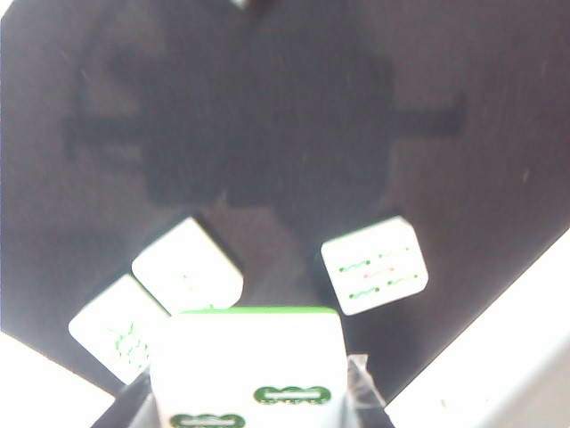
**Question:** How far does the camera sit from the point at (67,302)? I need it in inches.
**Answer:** 8.5 inches.

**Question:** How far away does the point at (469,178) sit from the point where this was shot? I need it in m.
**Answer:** 0.212 meters.

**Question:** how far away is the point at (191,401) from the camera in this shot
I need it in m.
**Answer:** 0.090 meters.

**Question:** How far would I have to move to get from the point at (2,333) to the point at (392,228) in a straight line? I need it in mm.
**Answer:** 217 millimeters.

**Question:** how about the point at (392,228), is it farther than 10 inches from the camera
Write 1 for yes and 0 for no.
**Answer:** 0

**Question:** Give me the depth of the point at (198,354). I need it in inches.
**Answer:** 3.4 inches.

